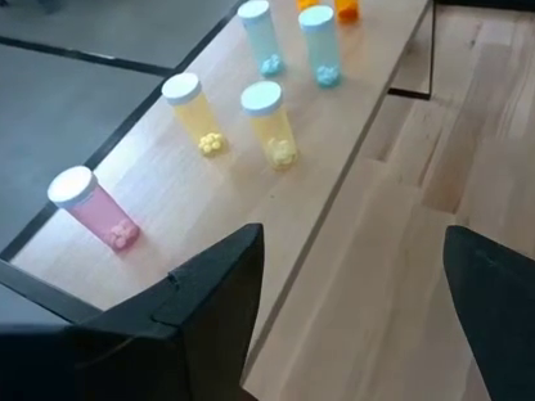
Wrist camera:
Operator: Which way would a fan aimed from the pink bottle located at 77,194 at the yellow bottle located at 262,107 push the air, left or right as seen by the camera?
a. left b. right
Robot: b
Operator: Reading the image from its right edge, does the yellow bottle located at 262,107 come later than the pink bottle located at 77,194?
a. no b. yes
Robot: a
